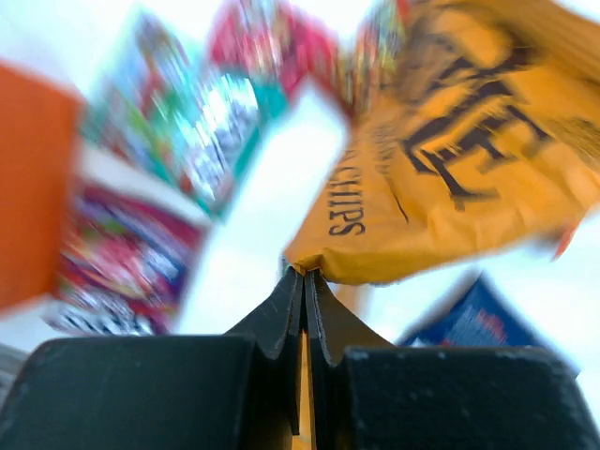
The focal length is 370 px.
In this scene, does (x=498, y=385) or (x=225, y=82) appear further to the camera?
(x=225, y=82)

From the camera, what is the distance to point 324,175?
366 mm

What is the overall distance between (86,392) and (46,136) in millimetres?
363

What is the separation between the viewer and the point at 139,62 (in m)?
0.371

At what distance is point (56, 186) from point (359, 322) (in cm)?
34.9

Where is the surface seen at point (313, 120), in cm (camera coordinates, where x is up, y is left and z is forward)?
(10.9, -0.6, 36.3)

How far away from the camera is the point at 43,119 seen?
31.1cm

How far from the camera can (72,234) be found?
360mm

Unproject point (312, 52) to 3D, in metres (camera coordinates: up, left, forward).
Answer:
(0.171, -0.005, 0.352)

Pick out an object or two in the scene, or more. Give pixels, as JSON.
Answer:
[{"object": "orange-yellow chips bag", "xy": [450, 169]}]

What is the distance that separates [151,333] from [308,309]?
325 mm

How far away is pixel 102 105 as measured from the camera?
37.5 centimetres

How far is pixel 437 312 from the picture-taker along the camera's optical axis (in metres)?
0.368

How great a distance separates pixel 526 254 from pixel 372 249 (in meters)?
0.298

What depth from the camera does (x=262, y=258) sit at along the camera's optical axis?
0.376 metres

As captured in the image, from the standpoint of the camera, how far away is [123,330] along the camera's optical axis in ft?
1.183

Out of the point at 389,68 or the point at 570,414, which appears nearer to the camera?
the point at 570,414
